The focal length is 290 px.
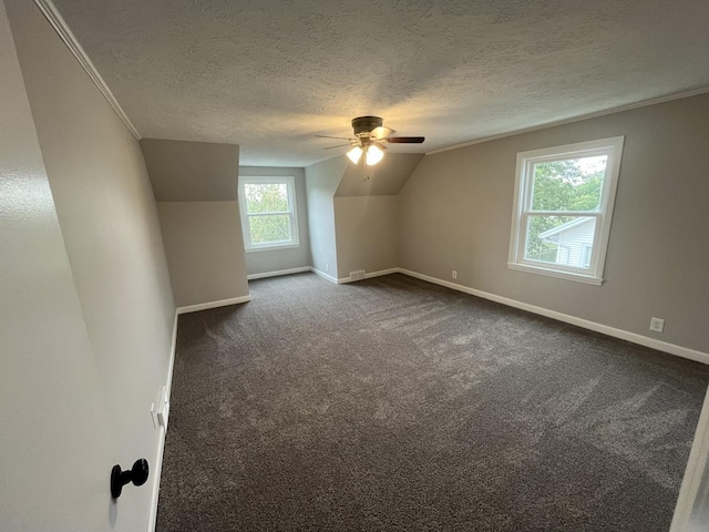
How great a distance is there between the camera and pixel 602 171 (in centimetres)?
291

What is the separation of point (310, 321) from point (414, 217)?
274 cm

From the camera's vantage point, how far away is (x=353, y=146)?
288 cm

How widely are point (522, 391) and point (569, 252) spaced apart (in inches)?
73.6

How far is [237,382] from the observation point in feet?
8.16

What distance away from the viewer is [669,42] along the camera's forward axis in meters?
1.47

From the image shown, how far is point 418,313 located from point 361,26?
3134mm

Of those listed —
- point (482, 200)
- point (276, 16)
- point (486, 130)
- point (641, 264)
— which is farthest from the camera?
point (482, 200)

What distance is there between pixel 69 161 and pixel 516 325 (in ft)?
12.5

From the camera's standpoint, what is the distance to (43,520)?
391 millimetres

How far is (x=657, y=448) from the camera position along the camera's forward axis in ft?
5.71

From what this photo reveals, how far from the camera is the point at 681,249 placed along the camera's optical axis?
2482 millimetres

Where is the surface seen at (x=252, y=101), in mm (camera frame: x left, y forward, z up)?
(703, 2012, 1129)

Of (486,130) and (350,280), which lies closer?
(486,130)

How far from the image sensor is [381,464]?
1699mm

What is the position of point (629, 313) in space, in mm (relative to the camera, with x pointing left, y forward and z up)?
(-2684, 2859, -459)

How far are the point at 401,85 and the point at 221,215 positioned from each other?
3.16 meters

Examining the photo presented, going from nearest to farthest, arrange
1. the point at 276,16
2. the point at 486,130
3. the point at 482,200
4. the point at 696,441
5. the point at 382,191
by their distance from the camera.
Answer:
the point at 696,441 < the point at 276,16 < the point at 486,130 < the point at 482,200 < the point at 382,191

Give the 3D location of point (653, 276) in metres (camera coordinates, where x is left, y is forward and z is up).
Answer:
(-2.71, 2.66, -0.10)

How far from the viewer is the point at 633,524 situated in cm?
137

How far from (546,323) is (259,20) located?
12.3 ft

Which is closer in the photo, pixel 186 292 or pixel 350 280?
pixel 186 292

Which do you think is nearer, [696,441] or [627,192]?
[696,441]
